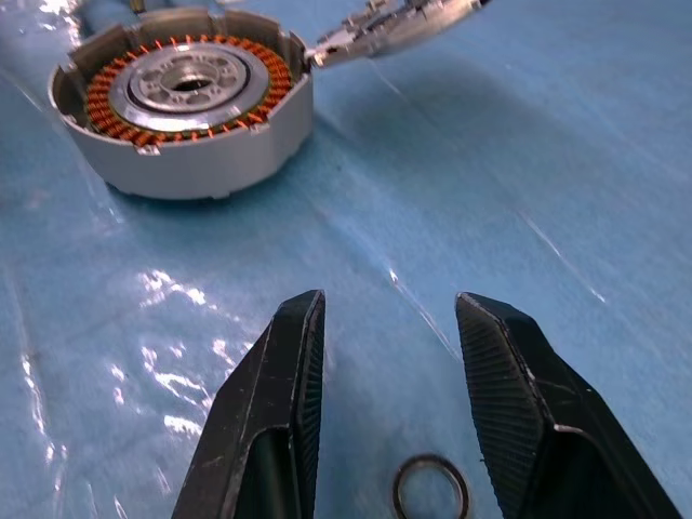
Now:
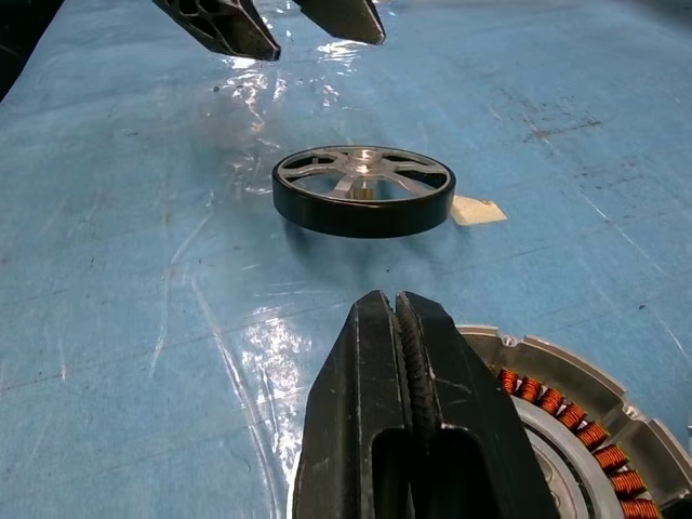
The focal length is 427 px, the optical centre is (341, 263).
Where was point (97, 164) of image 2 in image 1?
out of view
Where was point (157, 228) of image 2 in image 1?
out of view
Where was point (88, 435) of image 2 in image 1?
out of view
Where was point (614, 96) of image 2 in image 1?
out of view
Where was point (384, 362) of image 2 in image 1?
on the gripper
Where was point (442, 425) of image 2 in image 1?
on the gripper
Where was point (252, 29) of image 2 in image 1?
out of view
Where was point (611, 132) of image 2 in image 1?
out of view
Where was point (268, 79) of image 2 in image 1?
out of view
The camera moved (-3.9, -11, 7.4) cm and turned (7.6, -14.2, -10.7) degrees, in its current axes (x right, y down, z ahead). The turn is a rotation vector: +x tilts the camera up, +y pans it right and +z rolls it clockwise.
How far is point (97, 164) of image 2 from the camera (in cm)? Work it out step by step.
Match in image 1: out of view, so can't triangulate
Depth ≈ 25.4 cm
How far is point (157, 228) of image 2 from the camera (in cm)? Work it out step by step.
Match in image 1: out of view, so can't triangulate
Depth ≈ 21.1 cm
